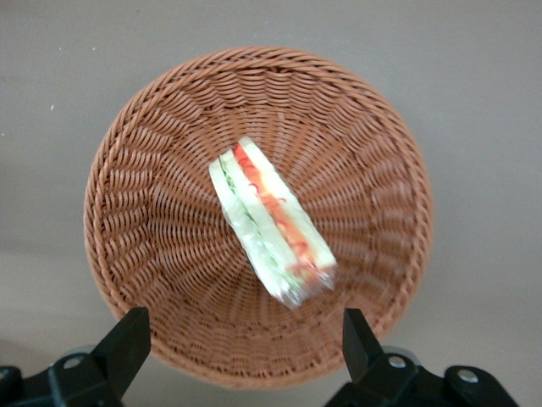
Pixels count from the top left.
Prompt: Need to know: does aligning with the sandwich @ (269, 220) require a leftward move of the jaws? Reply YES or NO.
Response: NO

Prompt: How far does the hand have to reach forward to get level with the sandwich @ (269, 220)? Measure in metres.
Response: 0.077 m

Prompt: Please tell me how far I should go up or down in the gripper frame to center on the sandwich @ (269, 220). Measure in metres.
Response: up: 0.031 m

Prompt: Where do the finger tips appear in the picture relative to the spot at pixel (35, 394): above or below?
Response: above

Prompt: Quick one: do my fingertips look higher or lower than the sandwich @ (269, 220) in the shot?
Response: lower

